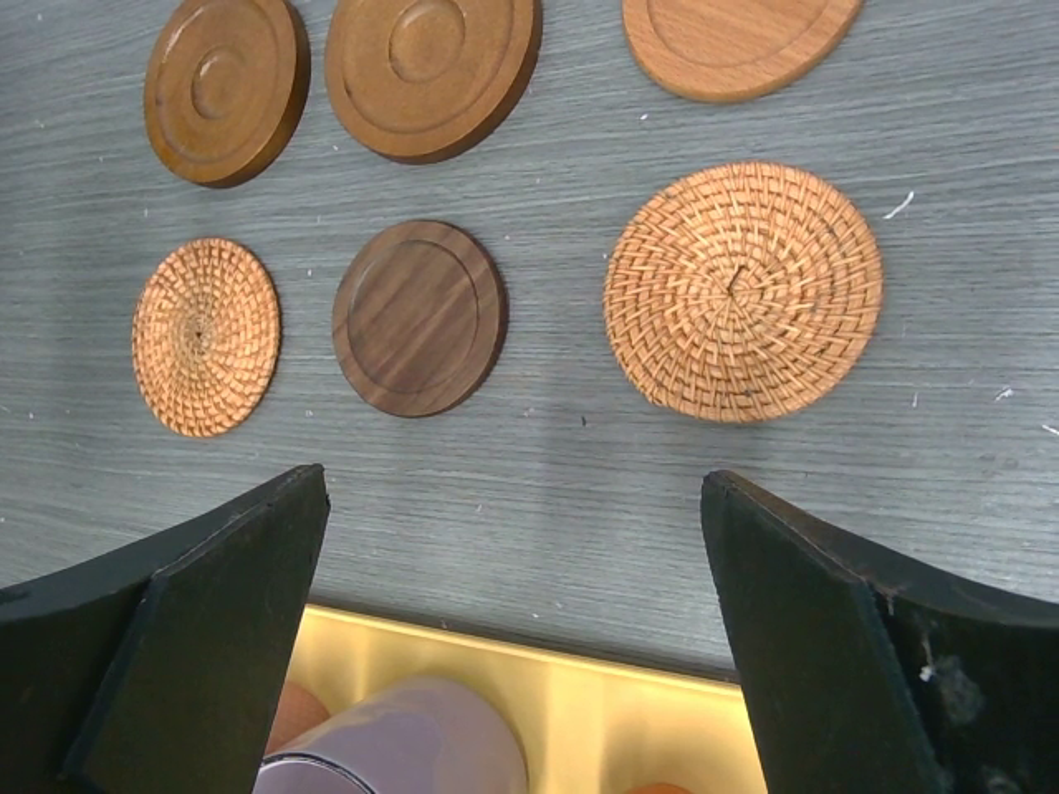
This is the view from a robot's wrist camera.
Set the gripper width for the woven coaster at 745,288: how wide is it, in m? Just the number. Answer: 0.10
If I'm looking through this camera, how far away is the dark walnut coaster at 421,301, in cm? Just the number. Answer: 29
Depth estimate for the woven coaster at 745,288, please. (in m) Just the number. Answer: 0.24
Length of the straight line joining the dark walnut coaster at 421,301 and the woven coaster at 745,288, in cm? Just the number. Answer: 14
